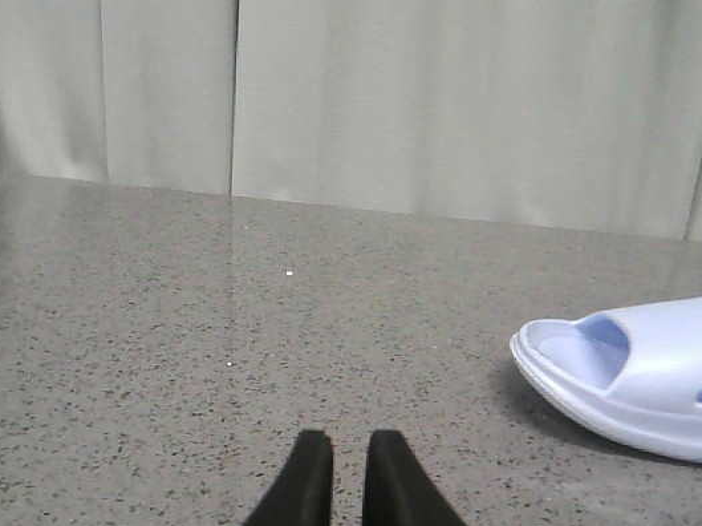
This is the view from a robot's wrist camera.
Q: how far is the slipper located at 668,377 off the gripper centerline, left or right? Reply in plain English.
A: The left/right gap between the gripper fingers and the slipper located at 668,377 measures 13.7 centimeters right.
Q: would 30 centimeters of forward travel leave the gripper short of the slipper located at 668,377
A: no
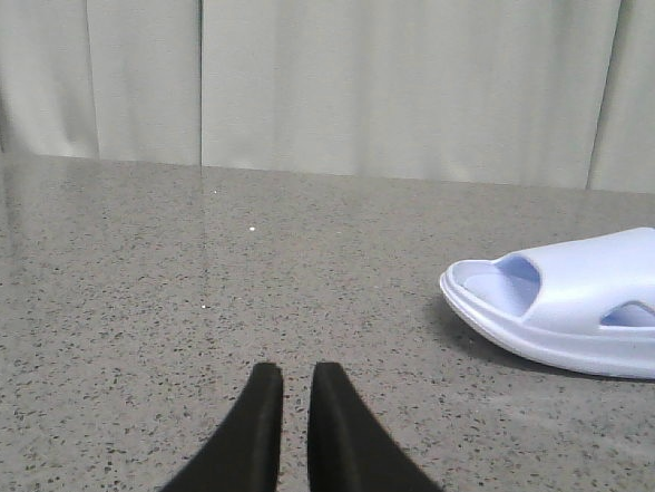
Q: how far is the slipper located at 569,306 off the gripper centerline, left or right? Reply in plain English.
A: The left/right gap between the gripper fingers and the slipper located at 569,306 measures 13.8 centimeters right.
Q: would 6 centimeters of forward travel leave the gripper short of the slipper located at 569,306
A: yes
